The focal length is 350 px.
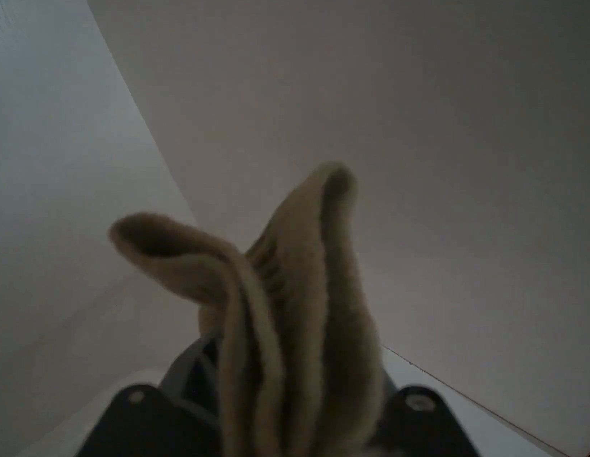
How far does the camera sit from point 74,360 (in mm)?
376

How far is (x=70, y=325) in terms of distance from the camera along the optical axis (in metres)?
0.439

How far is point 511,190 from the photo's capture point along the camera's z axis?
12.3 cm

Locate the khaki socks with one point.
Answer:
[293, 327]

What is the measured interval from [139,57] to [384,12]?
0.308m

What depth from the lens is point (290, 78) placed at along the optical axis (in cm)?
18.2

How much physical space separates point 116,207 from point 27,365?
236 millimetres

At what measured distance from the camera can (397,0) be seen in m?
0.114

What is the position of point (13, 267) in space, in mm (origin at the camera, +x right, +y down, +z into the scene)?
(-361, 51, 403)

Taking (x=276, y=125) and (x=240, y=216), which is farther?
(x=240, y=216)

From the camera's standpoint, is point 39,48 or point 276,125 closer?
point 276,125

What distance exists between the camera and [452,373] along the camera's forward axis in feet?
0.731

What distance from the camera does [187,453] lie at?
60 mm

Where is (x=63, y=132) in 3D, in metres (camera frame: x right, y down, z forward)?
(-0.287, -0.120, 0.404)

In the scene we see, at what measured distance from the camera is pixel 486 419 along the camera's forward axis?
0.209 metres

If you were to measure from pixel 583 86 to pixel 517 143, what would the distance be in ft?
0.093

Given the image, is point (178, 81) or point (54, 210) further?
point (54, 210)

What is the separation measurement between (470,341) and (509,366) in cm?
2.4
